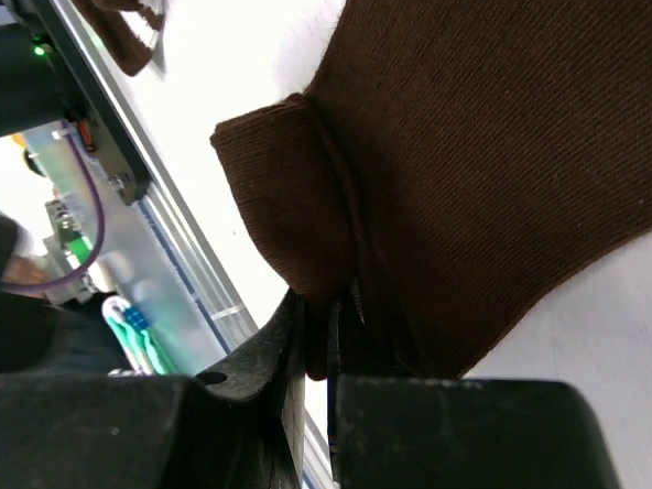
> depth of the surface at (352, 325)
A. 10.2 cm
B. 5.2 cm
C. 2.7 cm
A
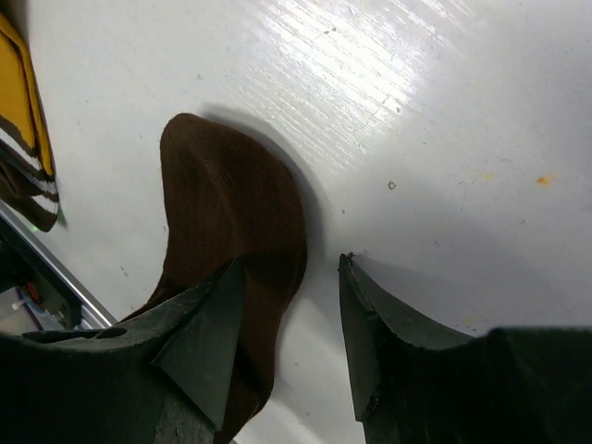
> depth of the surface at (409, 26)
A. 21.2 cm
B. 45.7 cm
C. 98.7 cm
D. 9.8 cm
D
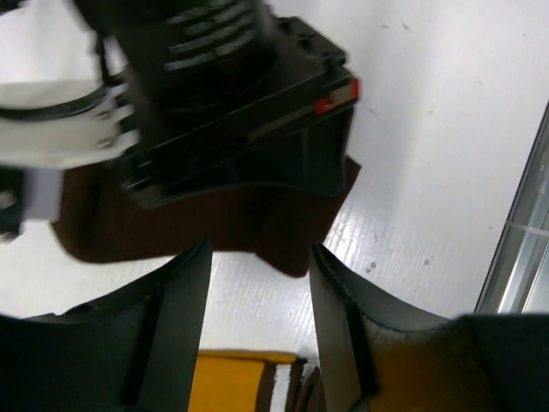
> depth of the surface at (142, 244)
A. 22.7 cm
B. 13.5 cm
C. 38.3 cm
A
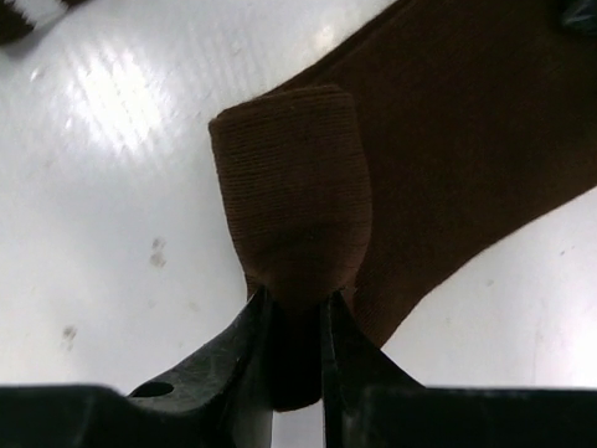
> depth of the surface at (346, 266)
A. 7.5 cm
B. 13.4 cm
B
